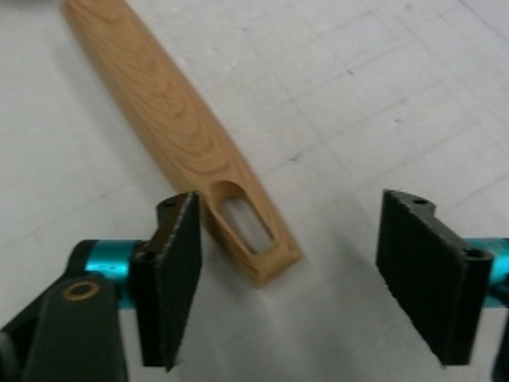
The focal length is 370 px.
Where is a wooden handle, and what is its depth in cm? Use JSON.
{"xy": [175, 124], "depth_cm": 10.7}
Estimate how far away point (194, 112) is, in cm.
10.9
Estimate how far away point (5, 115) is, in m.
0.132
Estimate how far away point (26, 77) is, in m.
0.138
